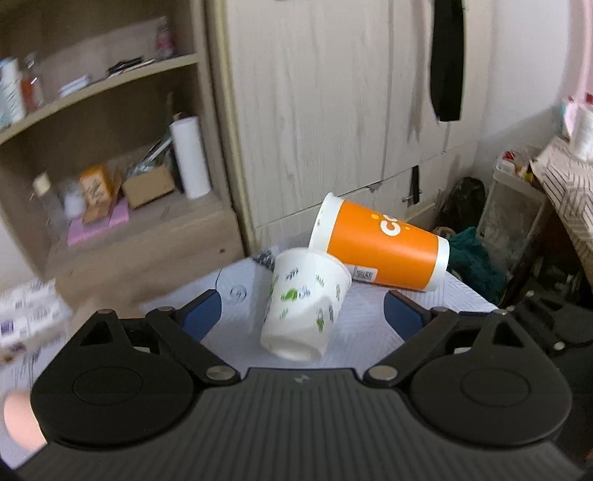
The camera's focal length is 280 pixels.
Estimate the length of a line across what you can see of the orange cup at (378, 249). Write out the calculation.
Real size: about 6.8 cm
Edges: (366, 281), (391, 217)
Apparent size = sqrt((391 - 366)^2 + (281 - 217)^2) = 69 px
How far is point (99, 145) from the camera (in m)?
0.58
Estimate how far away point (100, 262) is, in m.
0.45
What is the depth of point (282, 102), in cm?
46.9
